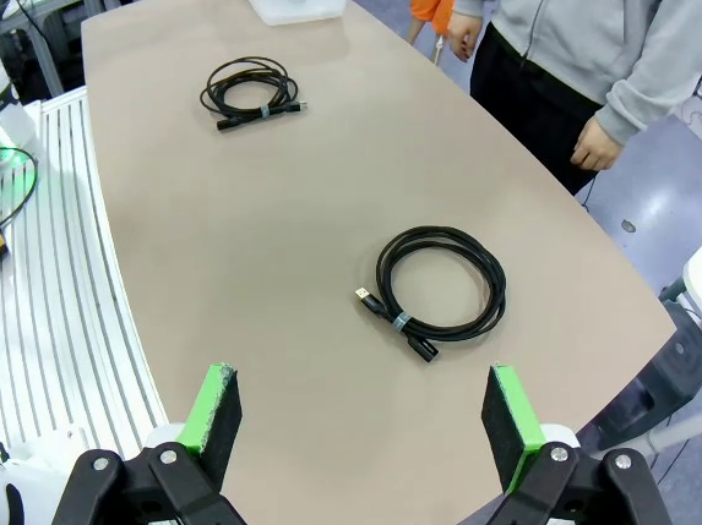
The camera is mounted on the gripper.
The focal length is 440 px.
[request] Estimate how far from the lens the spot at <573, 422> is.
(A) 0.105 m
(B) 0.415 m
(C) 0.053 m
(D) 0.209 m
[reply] B
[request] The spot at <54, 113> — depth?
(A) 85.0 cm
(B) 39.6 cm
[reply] A
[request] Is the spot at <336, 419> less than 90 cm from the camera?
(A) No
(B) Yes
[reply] B
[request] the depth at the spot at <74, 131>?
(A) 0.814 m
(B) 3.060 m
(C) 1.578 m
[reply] A
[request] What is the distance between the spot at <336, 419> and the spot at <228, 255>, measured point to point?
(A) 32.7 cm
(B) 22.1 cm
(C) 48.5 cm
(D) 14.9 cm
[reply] B
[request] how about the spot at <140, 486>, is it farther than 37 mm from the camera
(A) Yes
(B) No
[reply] A
